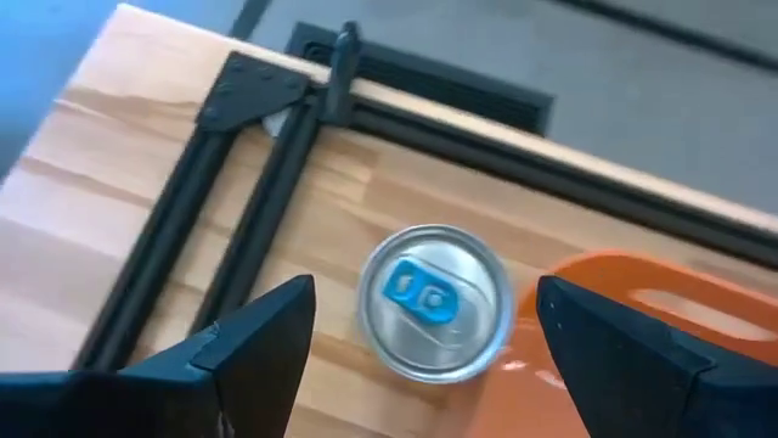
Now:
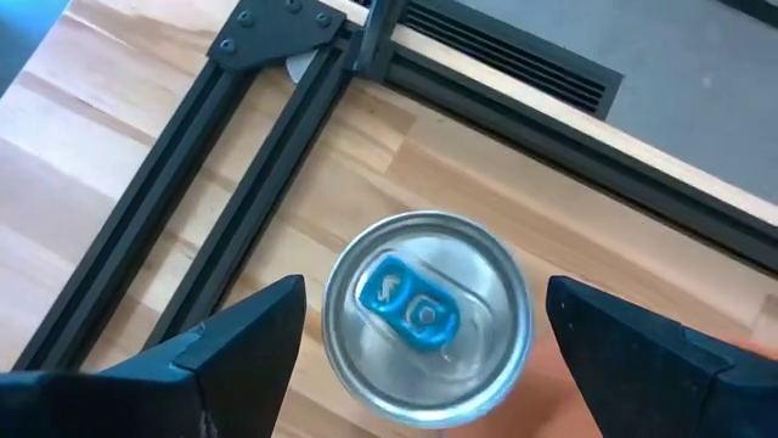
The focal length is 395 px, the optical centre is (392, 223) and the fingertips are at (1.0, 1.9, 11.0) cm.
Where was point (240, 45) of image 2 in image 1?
[223, 111]
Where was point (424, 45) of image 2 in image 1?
[381, 92]
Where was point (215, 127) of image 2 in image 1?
[208, 182]
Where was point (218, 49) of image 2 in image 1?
[205, 116]
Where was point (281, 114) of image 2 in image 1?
[265, 164]
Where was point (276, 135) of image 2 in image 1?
[264, 182]
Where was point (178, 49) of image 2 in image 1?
[165, 120]
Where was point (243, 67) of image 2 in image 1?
[227, 129]
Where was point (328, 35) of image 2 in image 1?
[298, 94]
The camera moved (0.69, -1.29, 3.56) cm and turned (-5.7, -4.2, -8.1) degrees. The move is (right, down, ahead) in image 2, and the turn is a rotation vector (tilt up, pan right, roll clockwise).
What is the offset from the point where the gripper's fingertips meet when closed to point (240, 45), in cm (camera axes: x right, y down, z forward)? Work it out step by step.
Same point in image 1: (223, 111)
Lens distortion: small
With the camera's turn undone = (223, 111) rotated by (5.7, 4.2, 8.1) degrees = (271, 50)
Disparity in x = 271 − 240 = 31 px
Pixels from centre = 271 − 392 = -121 px
Depth = (focal length × move right − pixels from centre × move ahead) / disparity = (395 × 0.69 − (-121) × 3.56) / 31 = (272.55 − (-430.76)) / 31 = 703.31 / 31 = 22.7 cm
Right of the camera = (x − centre x) × depth / focal length = (240 − 392) × 22.7 / 395 = -8.7 cm
Down from the camera = (y − centre y) × depth / focal length = (45 − 223) × 22.7 / 395 = -10.2 cm
Offset = (right, down, depth) − fingertips = (-8.7, -10.2, 22.7) − (1.0, 1.9, 11.0) = (-9.7, -12.1, 11.7) cm
Between the fingers? no
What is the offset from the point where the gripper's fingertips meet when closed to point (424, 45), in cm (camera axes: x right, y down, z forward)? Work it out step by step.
Same point in image 1: (381, 92)
Lens distortion: small
With the camera's turn undone = (381, 92) rotated by (5.7, 4.2, 8.1) degrees = (432, 48)
Disparity in x = 432 − 424 = 8 px, too small to triangulate
Depth by eye ≈ 23.9 cm
Right of the camera = (x − centre x) × depth / focal length = (424 − 392) × 23.9 / 395 = 1.9 cm
Down from the camera = (y − centre y) × depth / focal length = (45 − 223) × 23.9 / 395 = -10.8 cm
Offset = (right, down, depth) − fingertips = (1.9, -10.8, 23.9) − (1.0, 1.9, 11.0) = (0.9, -12.7, 12.9) cm
Between the fingers? no
